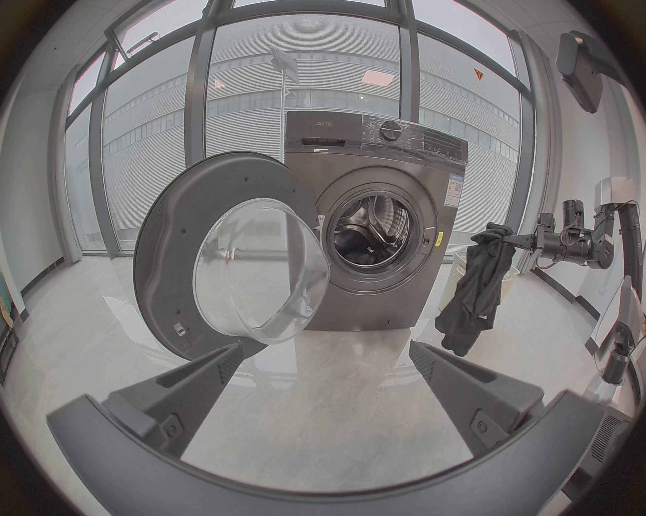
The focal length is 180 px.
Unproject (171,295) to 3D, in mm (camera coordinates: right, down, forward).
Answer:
(-212, 53, 195)

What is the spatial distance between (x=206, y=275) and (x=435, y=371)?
29.3 cm

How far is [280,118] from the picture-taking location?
0.981 m

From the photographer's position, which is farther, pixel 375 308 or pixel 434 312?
pixel 434 312

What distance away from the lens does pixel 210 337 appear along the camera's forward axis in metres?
0.263

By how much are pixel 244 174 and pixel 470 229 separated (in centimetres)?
195.3

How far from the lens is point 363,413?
44.5cm

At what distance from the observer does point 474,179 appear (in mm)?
1152

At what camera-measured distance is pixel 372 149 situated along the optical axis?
16.87 inches

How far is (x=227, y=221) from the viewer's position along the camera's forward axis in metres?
0.251

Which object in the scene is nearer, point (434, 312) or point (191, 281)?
point (191, 281)

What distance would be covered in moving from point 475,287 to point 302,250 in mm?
417

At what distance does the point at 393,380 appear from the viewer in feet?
1.791

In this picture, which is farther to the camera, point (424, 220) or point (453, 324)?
point (424, 220)

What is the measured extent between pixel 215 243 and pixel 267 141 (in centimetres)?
115.2

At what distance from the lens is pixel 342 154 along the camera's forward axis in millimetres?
439

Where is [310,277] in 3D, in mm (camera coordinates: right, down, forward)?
(-31, 50, 427)
